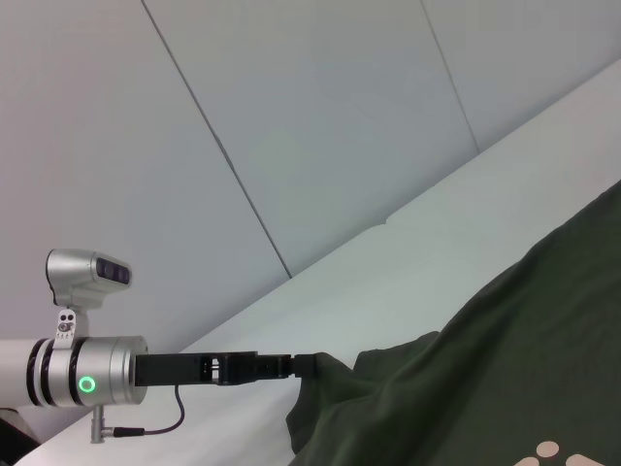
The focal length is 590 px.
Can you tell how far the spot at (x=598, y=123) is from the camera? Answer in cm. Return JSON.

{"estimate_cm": 83.6}

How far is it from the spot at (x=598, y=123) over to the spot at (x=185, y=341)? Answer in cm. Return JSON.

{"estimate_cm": 65.5}

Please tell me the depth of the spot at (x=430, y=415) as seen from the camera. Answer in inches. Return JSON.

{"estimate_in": 17.3}

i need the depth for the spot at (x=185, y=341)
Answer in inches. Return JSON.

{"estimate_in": 32.4}

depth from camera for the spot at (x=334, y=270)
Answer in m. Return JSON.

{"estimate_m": 0.812}

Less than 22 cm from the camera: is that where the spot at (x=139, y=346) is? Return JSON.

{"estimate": false}

